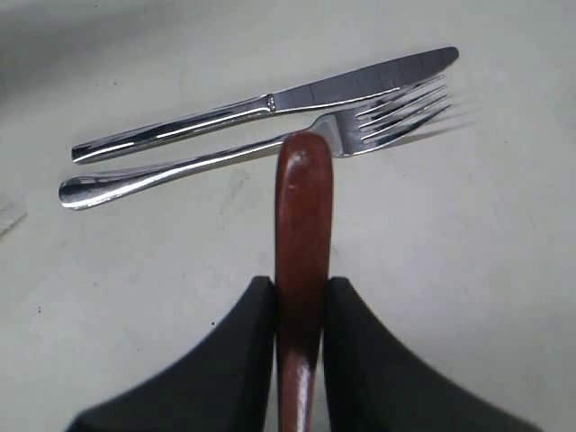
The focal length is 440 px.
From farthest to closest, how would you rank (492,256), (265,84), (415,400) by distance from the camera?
(265,84) → (492,256) → (415,400)

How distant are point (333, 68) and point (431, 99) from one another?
0.05 meters

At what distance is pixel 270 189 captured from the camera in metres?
0.23

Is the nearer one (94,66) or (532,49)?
(532,49)

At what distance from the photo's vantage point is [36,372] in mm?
217

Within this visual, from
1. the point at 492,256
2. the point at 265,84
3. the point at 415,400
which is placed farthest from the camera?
the point at 265,84

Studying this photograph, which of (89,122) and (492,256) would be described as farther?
(89,122)

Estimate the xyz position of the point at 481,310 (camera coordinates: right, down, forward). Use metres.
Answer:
(0.086, 0.049, 0.198)

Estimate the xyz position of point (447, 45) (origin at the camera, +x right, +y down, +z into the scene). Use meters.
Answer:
(0.084, -0.080, 0.233)

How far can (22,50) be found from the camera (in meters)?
0.27

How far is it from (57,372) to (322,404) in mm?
128

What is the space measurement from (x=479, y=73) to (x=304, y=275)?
170 mm

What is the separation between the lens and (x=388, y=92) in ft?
0.75

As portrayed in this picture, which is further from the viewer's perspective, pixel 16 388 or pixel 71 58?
pixel 71 58

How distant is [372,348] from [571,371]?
0.511 feet

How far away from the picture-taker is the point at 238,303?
0.325ft

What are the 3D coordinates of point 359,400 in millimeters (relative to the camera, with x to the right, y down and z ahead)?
(11, 30, 66)

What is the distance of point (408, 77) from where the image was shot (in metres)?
0.23

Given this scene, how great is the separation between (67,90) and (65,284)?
0.365 feet

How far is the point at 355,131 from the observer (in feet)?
0.74

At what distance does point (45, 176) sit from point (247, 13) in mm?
145

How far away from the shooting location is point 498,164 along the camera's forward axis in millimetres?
214

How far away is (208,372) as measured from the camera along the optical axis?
0.232 feet
